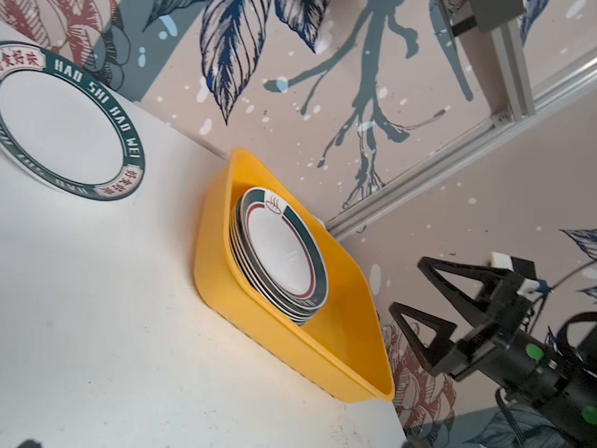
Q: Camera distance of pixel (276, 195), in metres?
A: 0.575 m.
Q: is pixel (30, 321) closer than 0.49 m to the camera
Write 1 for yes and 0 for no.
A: 1
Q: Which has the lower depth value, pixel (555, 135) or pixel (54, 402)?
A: Pixel (54, 402).
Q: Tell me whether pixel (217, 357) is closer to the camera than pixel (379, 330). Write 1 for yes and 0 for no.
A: 1
